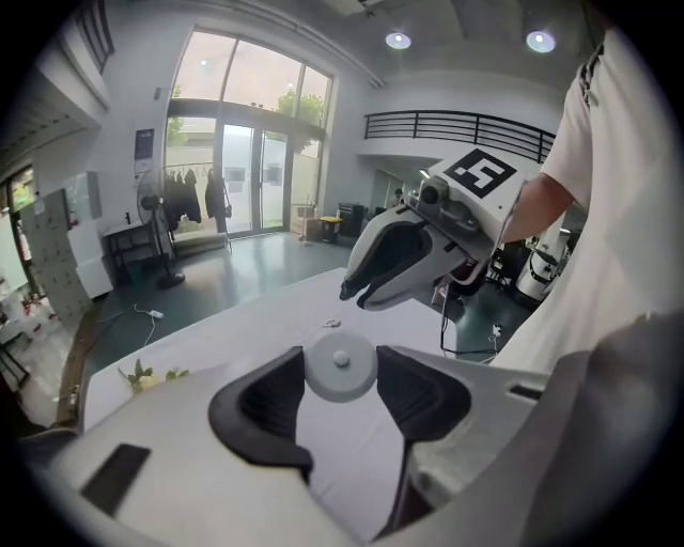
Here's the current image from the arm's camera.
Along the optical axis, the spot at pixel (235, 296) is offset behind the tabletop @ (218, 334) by 1.25 m.
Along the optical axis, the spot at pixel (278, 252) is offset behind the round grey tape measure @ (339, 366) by 2.78 m.
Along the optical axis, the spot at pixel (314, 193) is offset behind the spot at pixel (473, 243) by 4.16 m.
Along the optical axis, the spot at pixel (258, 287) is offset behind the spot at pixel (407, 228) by 1.71 m.
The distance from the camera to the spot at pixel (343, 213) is 4.23 m.
